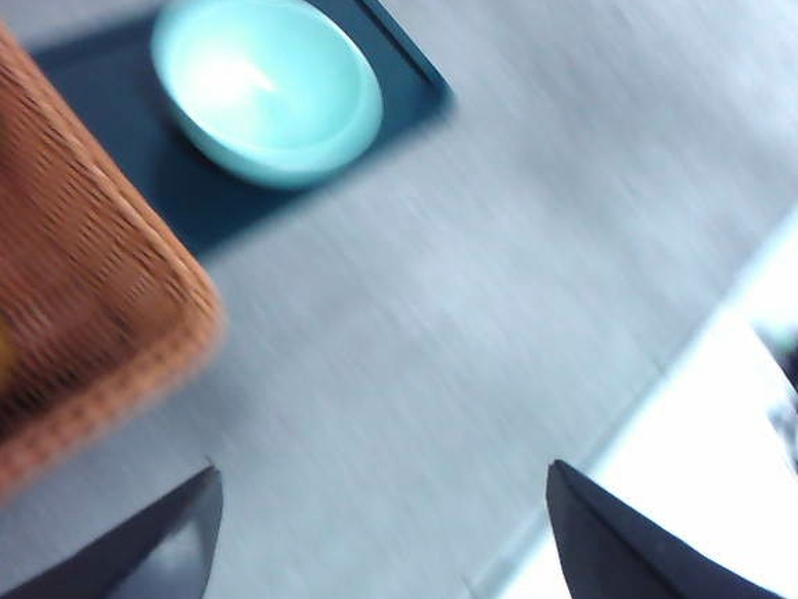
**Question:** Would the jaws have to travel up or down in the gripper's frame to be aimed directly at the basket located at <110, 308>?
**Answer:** Down

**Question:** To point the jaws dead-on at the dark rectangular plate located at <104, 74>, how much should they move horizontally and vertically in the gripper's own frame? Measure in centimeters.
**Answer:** Left: 17.3 centimeters, up: 8.3 centimeters

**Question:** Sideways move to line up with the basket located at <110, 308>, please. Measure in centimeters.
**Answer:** Left: 14.4 centimeters

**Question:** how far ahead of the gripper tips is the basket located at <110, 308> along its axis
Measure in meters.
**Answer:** 0.205 meters

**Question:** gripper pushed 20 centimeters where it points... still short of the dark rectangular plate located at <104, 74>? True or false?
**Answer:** True

